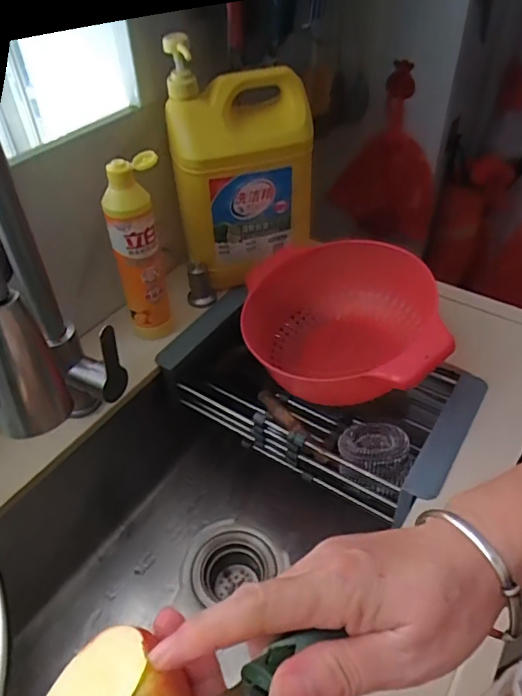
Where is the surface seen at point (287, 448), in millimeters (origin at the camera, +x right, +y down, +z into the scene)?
(32, 121, 632)

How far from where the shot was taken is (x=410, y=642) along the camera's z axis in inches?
8.14

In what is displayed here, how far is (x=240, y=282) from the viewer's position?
0.78 metres

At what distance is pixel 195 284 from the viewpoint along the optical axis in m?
0.76

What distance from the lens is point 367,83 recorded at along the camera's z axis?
842mm

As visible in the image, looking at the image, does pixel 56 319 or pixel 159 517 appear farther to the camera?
pixel 159 517

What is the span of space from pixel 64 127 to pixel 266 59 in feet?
1.19

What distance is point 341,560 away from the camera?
0.23m

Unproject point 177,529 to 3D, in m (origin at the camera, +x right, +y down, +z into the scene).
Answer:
(-0.116, 0.253, 0.733)

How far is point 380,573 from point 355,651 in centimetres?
3.1

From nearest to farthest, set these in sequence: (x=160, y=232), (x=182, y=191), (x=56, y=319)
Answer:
(x=56, y=319) → (x=182, y=191) → (x=160, y=232)

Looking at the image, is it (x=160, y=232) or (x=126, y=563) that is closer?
(x=126, y=563)

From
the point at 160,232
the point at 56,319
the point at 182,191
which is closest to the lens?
the point at 56,319

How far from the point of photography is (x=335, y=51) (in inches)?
30.97

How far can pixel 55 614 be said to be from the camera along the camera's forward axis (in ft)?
2.21

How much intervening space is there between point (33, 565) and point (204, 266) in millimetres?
469

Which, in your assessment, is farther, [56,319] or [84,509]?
[84,509]

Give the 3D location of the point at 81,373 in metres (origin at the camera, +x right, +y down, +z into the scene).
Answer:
(-0.196, 0.028, 0.574)

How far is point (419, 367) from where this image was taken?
0.53 meters

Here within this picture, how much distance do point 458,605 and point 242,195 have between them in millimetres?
552

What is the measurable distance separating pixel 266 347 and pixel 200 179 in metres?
0.23

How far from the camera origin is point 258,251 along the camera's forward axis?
73.8 cm

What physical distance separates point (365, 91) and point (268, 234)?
0.34 m
